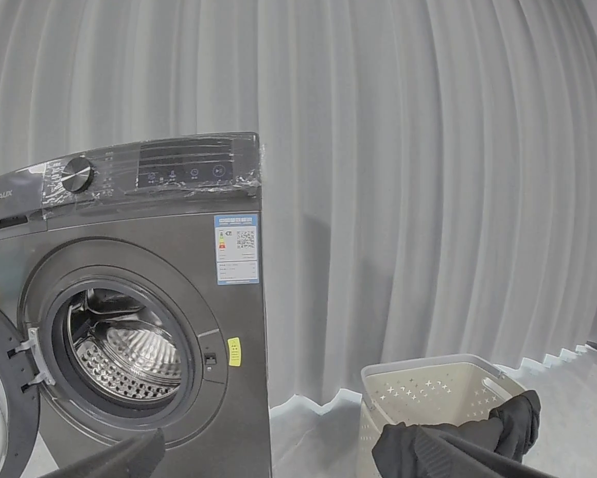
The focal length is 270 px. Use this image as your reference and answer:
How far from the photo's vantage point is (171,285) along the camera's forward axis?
415 millimetres

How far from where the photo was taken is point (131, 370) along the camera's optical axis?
59.3cm

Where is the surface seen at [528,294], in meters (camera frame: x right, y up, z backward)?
(1.086, -0.203, -1.009)

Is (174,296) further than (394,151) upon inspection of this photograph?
No

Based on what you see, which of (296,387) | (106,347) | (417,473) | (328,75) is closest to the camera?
(417,473)

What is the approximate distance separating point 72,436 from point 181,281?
49.7cm

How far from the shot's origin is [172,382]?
592mm

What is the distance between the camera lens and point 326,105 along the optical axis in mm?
837

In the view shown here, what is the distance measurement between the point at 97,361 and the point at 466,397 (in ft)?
3.419

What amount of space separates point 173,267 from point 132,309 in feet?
1.383

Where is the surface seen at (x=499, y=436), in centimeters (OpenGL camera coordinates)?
(42.2, -37.0, -36.7)

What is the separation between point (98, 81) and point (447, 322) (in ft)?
5.237

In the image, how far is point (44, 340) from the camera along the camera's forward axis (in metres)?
0.377

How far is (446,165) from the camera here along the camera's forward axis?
89.6 centimetres

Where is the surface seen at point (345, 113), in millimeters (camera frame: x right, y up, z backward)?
(155, 420, -866)

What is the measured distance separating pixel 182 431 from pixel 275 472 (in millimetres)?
382

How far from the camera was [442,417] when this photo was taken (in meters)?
0.646

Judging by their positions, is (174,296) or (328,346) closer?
(174,296)

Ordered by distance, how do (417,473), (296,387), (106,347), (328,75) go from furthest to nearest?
(296,387) → (328,75) → (106,347) → (417,473)

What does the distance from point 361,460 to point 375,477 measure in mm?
118

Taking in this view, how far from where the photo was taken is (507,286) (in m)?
0.972

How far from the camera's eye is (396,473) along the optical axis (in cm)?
33.7

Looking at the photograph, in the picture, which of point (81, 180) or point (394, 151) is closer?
point (81, 180)
